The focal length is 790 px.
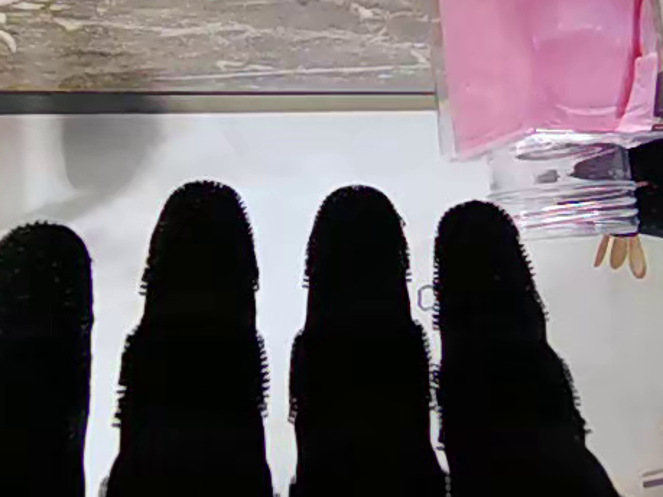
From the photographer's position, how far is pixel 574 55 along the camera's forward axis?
22.8cm

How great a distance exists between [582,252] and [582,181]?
1.891ft

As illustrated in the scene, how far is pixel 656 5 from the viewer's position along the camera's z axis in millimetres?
233

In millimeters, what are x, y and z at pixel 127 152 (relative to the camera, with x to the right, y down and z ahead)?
(-172, -83, 677)

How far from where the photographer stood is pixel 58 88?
1.833ft

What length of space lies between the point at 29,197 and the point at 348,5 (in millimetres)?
361

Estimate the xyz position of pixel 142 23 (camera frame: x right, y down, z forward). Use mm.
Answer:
(-102, -122, 423)

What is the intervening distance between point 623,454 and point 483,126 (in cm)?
64.3

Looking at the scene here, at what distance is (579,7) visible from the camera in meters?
0.23

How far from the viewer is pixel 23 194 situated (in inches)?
25.62

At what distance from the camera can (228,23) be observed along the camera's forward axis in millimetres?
431

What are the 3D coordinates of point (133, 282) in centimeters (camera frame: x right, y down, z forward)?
(-16.4, 2.6, 67.7)

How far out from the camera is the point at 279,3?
1.313ft

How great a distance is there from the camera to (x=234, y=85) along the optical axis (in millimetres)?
587

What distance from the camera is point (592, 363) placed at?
2.587 feet
